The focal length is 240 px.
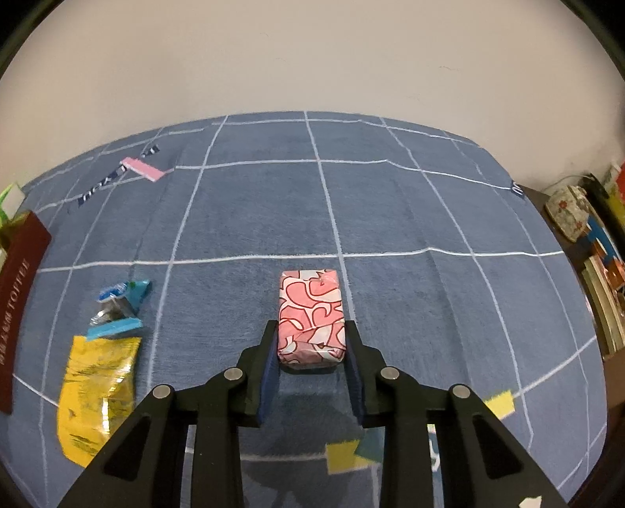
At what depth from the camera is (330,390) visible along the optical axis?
0.378 ft

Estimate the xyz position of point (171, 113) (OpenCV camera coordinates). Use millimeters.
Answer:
(-240, -245, 315)

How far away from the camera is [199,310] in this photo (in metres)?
0.139

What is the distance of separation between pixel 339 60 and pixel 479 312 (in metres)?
0.380

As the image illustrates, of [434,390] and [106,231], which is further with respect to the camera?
[106,231]

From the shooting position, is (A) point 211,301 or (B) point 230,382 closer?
(B) point 230,382

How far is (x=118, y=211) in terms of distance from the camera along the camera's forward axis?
0.193 m

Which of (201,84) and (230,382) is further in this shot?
(201,84)

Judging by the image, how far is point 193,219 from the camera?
7.39 inches

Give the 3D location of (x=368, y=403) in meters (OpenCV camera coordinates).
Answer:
(0.018, 0.047, 0.065)

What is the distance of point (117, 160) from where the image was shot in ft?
0.864

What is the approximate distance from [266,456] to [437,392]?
8.9 centimetres

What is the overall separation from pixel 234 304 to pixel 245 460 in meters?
0.094

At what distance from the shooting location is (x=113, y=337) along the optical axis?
4.60 inches

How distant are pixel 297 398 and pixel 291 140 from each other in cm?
27.2

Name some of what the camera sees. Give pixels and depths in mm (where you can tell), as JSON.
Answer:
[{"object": "blue wrapper", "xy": [117, 305], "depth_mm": 112}, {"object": "pink-and-white patterned pack", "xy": [309, 317], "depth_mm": 110}, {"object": "yellow packet", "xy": [97, 396]}]

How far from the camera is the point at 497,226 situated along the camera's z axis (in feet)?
0.697

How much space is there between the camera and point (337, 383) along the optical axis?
0.118m
